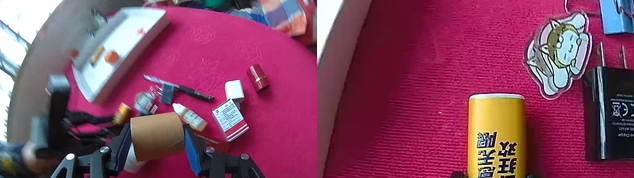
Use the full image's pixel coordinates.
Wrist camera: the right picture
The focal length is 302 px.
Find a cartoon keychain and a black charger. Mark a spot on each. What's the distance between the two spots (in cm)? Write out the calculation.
Cartoon keychain: pixel (557, 53), depth ≈ 13.3 cm
Black charger: pixel (616, 114), depth ≈ 12.4 cm
Offset in the image plane ≈ 3.7 cm
Depth offset = 13.3 - 12.4 = 0.9 cm
Straight-line distance = sqrt(offset in the image plane^2 + depth offset^2) = sqrt(3.7^2 + 0.9^2) = 3.8 cm
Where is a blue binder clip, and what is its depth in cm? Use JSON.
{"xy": [616, 4], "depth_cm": 14.3}
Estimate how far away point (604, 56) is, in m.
0.149
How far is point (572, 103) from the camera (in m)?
0.143
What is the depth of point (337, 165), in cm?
12.5
